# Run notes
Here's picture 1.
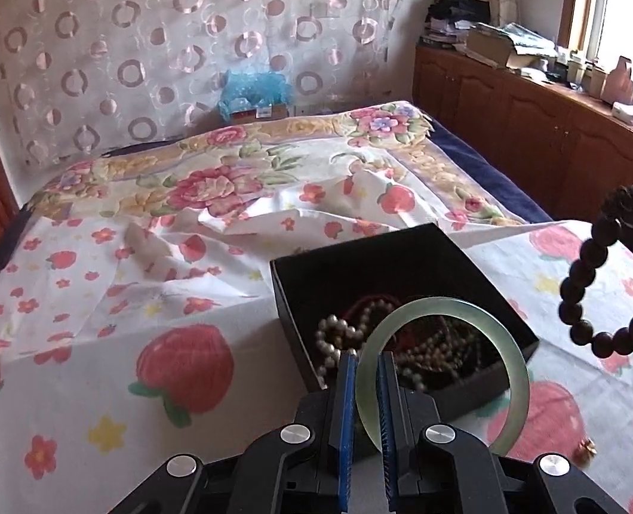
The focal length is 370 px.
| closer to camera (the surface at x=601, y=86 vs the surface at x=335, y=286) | surface at x=335, y=286 |
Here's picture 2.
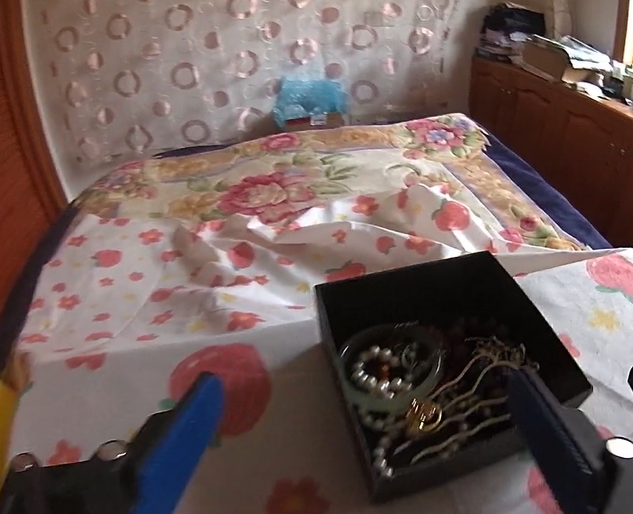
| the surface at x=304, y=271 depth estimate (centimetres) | 72.9 |
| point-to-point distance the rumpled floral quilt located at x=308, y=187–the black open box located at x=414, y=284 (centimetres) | 82.1 |
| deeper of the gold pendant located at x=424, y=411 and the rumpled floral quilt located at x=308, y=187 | rumpled floral quilt |
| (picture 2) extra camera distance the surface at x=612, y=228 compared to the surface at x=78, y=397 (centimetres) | 88.7 |
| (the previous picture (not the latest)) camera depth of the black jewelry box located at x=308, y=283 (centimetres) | 25.7 |
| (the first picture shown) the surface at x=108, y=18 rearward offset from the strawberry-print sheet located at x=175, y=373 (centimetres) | 105.4 |
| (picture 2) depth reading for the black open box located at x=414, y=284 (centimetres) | 23.8 |
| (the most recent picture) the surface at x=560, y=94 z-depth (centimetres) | 124.3 |
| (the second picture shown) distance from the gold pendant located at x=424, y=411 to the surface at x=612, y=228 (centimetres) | 146.5 |
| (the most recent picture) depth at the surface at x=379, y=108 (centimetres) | 191.5 |
